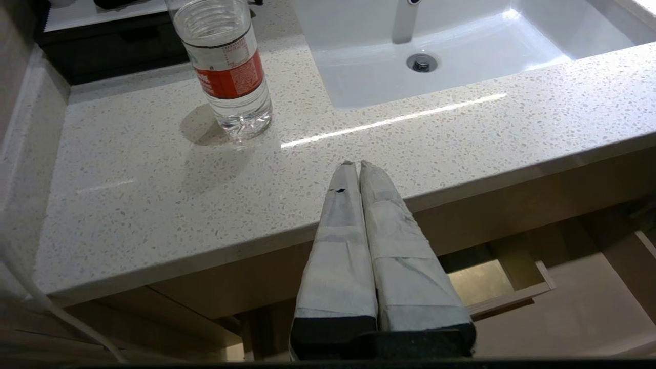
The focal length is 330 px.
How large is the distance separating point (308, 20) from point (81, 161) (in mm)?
437

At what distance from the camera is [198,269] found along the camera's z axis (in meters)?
0.334

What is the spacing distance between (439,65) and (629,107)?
1.130 ft

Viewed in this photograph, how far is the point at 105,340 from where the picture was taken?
354 millimetres

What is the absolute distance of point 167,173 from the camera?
0.358 m

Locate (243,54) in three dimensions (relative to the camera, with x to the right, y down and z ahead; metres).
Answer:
(-0.074, -0.120, 0.296)

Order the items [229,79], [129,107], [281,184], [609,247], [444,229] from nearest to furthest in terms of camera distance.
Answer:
[229,79] < [281,184] < [129,107] < [444,229] < [609,247]

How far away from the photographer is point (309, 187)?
1.128ft

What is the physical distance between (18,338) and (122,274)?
10.8 cm

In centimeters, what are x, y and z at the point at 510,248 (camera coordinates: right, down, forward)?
(47.3, 15.5, 85.6)

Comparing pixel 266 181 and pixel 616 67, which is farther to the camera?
pixel 616 67

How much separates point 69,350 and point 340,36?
0.637m

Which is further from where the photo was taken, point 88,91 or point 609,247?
point 609,247

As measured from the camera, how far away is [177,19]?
0.264 m

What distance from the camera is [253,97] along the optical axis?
1.106ft

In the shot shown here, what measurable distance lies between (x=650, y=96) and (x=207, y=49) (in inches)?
20.00

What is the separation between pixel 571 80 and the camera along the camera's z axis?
418mm

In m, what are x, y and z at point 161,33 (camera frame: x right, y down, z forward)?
(-0.207, -0.194, 0.413)

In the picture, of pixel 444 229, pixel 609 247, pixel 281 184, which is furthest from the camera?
pixel 609 247

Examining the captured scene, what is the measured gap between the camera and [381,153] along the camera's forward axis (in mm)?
364

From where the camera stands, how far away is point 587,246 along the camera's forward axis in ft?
2.973

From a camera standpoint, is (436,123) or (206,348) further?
(206,348)

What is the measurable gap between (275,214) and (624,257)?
3.165ft
